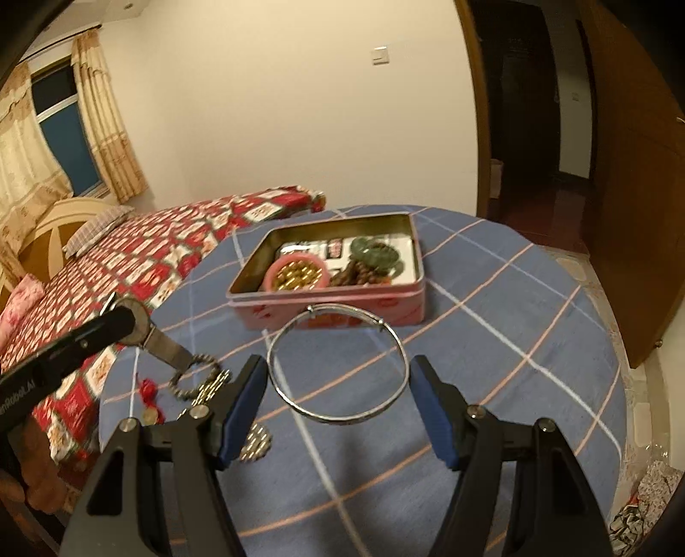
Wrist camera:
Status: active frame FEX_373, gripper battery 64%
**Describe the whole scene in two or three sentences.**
A gripper holds a thin silver-coloured ring over a table with a blue checked cloth, where an open box of trinkets and some other jewellery lie. Behind the table on the left is a bed with a red patterned cover, near a curtained window. On the right, an open brown door leads to a darker area beyond.

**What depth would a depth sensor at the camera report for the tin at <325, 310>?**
142 millimetres.

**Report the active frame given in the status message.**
FEX_373

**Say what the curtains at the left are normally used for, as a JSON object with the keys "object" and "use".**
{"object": "curtains", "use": "covering a window to block light and give privacy"}

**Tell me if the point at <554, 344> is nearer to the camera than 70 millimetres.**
no

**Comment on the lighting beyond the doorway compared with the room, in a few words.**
Darker than the room

